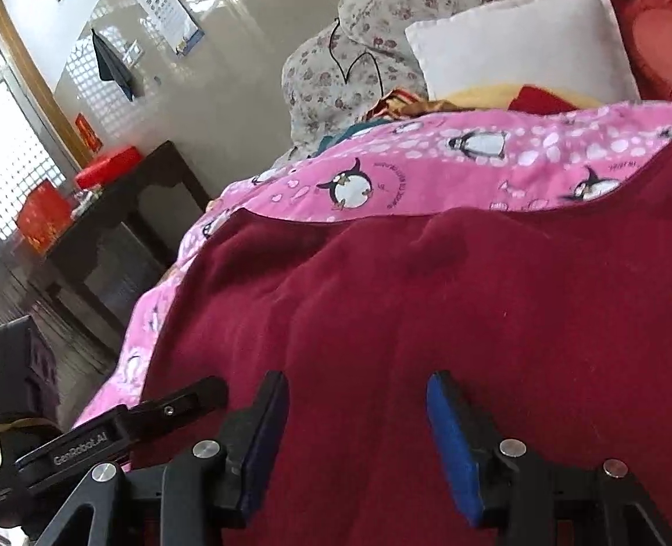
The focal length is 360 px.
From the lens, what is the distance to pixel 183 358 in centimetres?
21.2

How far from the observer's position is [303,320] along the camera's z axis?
0.551 feet

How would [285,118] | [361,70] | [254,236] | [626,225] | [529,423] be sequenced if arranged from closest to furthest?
1. [529,423]
2. [626,225]
3. [254,236]
4. [361,70]
5. [285,118]

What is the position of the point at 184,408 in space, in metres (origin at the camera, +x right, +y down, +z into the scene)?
(-0.078, 0.068, 0.163)

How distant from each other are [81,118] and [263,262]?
2.310 meters

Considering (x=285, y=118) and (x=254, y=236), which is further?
(x=285, y=118)

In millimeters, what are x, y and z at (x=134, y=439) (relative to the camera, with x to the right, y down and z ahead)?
(-92, 74, 131)

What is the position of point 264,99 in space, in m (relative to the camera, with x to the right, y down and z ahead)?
(-0.271, -0.646, 1.209)

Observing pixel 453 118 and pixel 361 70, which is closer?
pixel 453 118

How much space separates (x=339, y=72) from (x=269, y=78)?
0.539 m

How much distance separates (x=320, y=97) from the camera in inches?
30.37

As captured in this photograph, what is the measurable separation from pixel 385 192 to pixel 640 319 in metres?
0.199

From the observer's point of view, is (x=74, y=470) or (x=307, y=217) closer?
(x=74, y=470)

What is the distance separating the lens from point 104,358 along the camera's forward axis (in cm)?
183.8

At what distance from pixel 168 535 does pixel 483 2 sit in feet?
2.574

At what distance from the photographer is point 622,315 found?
106mm

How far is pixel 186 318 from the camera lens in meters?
0.228

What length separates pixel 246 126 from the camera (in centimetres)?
133.7

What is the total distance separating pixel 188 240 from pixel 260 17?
3.012 ft

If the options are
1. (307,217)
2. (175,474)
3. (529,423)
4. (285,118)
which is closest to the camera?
(175,474)

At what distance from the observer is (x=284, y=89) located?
823 mm

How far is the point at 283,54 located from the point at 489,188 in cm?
109.0

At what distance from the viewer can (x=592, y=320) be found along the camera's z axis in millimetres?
111
